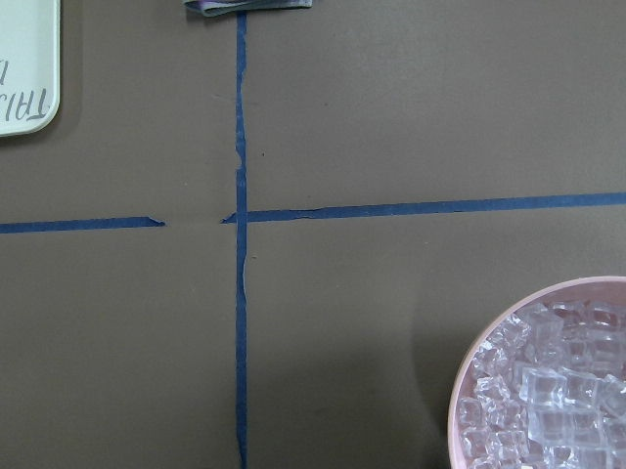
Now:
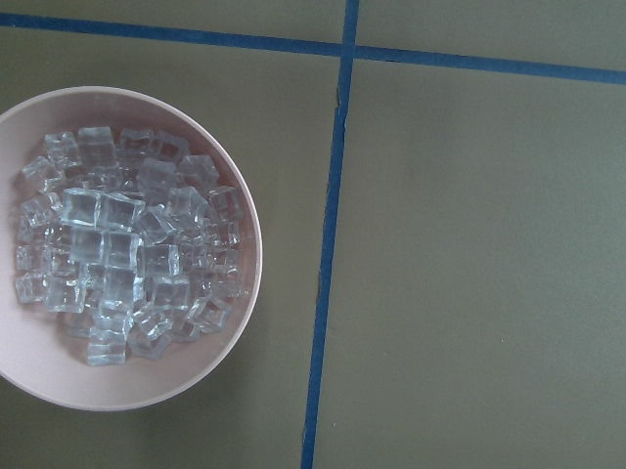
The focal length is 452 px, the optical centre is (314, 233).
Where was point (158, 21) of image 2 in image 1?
[530, 192]
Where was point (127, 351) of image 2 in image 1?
out of view
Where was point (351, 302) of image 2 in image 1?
out of view
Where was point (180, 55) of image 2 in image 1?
[556, 219]
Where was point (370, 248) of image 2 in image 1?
out of view
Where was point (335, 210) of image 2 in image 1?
out of view
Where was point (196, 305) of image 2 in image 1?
out of view
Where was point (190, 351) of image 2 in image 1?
out of view
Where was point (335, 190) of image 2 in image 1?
out of view
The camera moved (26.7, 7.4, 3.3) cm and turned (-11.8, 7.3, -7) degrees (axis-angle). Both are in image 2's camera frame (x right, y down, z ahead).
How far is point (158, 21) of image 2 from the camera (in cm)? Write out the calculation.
Same point in image 1: (530, 192)
Lens distortion: small
With the camera's turn undone = (530, 192) rotated by (11.8, -7.3, 7) degrees = (478, 123)
Shift in x = 478 - 158 = 320 px
Pixels from centre = 478 - 314 = 164 px
Depth = (focal length * move right - pixels from centre * move ahead) / shift = (452 * 26.7 - 164 * 3.3) / 320 = (12068.4 - 541.2) / 320 = 11527.2 / 320 = 36.0 cm
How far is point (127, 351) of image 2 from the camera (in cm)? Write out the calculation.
Same point in image 1: out of view, so can't triangulate
Depth by eye ≈ 33.1 cm
